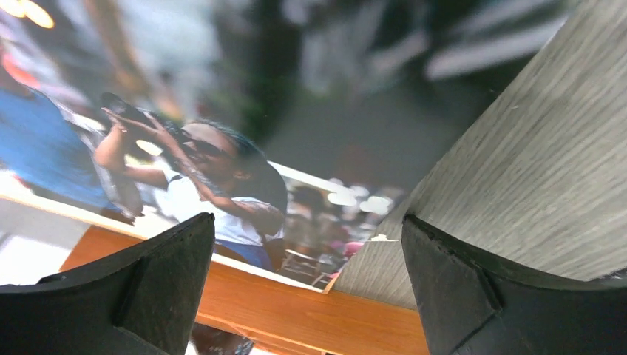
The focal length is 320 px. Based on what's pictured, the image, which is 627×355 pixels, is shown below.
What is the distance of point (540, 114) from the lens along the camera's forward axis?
0.08 metres

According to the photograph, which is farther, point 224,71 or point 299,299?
point 299,299

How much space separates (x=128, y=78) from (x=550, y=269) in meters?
0.20

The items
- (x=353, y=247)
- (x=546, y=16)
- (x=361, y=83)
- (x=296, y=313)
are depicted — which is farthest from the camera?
(x=296, y=313)

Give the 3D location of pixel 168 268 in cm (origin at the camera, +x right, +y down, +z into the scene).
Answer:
(-4.6, 2.8, 10.1)

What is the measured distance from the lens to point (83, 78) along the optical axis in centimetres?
11.9

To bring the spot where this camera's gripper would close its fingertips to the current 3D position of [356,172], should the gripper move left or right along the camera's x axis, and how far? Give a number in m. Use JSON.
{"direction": "right", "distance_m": 0.019}

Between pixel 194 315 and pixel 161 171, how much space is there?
7.9cm

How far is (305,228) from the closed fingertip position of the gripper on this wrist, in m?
0.03

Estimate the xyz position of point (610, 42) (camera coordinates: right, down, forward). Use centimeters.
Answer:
(6.2, -2.9, 6.6)

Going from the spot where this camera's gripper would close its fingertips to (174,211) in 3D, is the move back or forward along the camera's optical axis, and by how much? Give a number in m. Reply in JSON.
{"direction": "forward", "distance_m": 0.061}

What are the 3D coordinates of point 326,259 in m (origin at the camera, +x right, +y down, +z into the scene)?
(0.009, 0.052, 0.208)

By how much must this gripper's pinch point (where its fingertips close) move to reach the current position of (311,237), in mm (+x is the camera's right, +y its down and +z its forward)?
(1, 15, 35)

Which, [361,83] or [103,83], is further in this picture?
[103,83]

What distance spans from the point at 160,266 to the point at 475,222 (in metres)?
0.12

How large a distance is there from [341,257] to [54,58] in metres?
0.17

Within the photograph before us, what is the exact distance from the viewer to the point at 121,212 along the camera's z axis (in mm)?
242

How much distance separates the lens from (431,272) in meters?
0.11

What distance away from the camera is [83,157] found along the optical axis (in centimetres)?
17.8

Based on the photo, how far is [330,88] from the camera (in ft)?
0.30

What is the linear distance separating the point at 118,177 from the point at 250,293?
0.15 metres

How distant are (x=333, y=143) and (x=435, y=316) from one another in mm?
68

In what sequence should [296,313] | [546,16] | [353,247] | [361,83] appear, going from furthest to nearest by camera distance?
[296,313] → [353,247] → [361,83] → [546,16]

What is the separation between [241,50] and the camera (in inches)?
3.48

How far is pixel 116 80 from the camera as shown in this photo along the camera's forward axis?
115mm

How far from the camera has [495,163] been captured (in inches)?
4.08

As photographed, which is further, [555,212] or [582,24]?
[555,212]
